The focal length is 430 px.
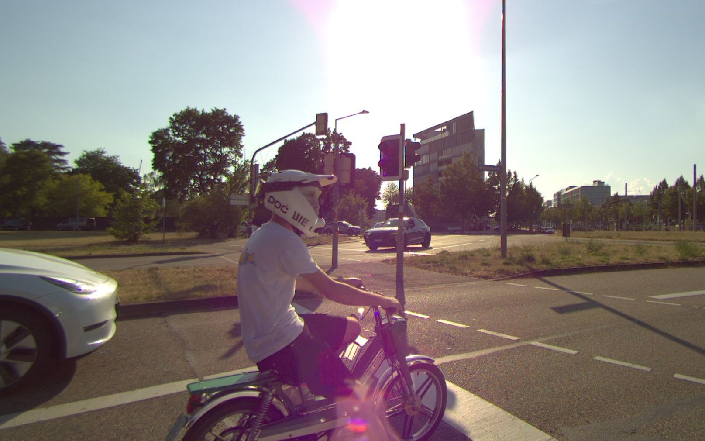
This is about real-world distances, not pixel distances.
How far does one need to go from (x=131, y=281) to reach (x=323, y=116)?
40.8ft

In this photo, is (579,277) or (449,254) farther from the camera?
(449,254)

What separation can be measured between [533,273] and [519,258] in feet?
6.09

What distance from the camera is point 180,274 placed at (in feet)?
31.6

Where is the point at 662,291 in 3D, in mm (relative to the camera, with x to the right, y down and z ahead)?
(6065, 1333, 8079)

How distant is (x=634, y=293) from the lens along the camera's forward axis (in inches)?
310

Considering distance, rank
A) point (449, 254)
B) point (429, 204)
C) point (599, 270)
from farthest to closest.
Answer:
1. point (429, 204)
2. point (449, 254)
3. point (599, 270)

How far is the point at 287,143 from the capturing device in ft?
227

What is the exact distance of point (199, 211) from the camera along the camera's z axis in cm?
3287

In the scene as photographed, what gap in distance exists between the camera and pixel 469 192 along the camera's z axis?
68.0 metres

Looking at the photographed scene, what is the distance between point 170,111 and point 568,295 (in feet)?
250

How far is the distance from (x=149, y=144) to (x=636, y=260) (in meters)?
71.8

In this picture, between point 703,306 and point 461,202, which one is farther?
point 461,202

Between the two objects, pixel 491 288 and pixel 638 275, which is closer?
pixel 491 288

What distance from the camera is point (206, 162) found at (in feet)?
258

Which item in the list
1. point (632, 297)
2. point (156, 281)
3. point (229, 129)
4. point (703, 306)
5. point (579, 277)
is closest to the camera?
point (703, 306)

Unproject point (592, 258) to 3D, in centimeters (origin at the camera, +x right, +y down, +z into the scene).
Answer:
(707, 107, 1227)

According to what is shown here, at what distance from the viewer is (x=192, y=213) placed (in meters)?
32.2

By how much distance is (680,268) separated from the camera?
11.4 meters

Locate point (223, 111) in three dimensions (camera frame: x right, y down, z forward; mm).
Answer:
(-21593, -17691, 73498)

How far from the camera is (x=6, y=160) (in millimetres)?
70261

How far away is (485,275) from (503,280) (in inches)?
35.4

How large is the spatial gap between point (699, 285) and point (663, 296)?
1971mm
